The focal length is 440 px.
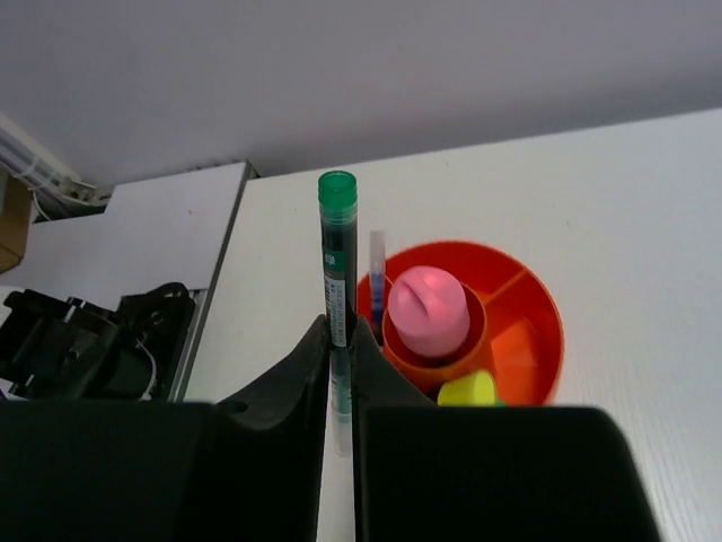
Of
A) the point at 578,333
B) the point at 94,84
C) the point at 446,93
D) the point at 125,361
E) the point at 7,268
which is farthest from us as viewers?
the point at 7,268

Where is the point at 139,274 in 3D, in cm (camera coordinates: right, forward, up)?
(-27.2, 53.8, 0.4)

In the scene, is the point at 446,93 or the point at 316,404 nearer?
the point at 316,404

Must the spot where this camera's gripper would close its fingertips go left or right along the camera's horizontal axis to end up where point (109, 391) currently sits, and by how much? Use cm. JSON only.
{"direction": "left", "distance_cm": 21.3}

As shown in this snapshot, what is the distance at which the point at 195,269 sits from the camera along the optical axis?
511mm

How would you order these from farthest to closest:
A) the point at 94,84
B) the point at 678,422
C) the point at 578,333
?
the point at 94,84
the point at 578,333
the point at 678,422

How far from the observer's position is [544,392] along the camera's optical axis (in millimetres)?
258

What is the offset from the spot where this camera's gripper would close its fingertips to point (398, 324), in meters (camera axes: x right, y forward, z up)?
(0.026, 0.084, -0.008)

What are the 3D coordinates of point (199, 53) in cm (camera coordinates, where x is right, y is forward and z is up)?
(-17.1, 46.1, 23.6)

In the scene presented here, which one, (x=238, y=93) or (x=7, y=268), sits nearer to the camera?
(x=238, y=93)

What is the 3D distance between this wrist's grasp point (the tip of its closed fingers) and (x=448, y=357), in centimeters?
11.6

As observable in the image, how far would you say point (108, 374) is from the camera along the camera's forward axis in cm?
37.7

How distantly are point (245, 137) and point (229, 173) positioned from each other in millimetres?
54

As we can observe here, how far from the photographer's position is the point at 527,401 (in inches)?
11.94

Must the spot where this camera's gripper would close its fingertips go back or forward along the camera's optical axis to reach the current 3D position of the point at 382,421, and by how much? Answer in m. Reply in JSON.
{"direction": "back", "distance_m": 0.116}

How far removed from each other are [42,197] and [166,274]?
11.27 inches

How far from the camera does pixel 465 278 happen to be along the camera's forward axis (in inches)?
13.40

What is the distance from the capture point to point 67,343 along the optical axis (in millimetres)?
335

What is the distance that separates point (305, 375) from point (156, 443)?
0.207 feet

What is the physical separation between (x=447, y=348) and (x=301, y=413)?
0.177 meters

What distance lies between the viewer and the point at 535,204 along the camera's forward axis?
0.422 m

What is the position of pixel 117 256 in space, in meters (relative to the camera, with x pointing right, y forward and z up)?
(-0.316, 0.569, 0.027)

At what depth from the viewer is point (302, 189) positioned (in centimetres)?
53.0

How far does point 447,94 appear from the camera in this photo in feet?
1.560

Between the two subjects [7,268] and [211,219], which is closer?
[211,219]

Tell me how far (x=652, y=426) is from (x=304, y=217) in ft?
1.237

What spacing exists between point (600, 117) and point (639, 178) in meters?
0.113
